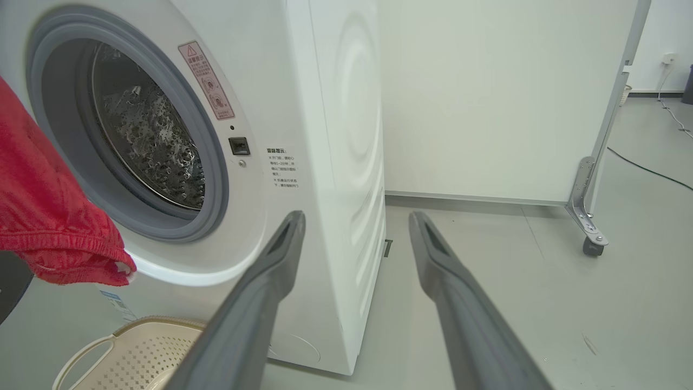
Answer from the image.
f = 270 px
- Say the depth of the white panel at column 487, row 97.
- 72.4 cm
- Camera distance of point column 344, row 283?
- 40.7 cm
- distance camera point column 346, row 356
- 46.0 cm
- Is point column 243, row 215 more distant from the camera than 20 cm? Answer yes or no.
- yes
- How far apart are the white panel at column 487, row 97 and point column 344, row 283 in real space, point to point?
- 66.3 cm
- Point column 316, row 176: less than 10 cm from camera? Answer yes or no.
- no
